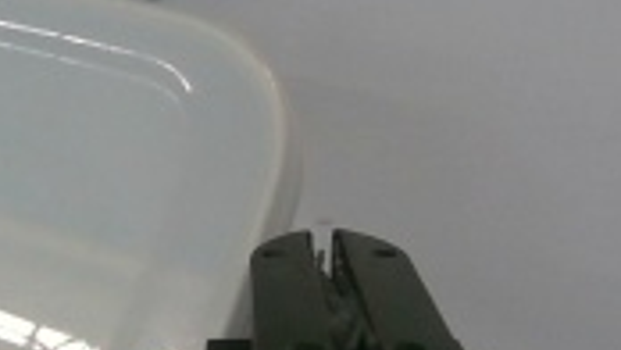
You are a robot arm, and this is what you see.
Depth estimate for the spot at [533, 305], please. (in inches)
6.4 inches

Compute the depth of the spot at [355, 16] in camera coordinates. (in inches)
8.3 inches

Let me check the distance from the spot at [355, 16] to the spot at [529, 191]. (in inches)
2.7 inches

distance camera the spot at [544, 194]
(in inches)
7.0 inches

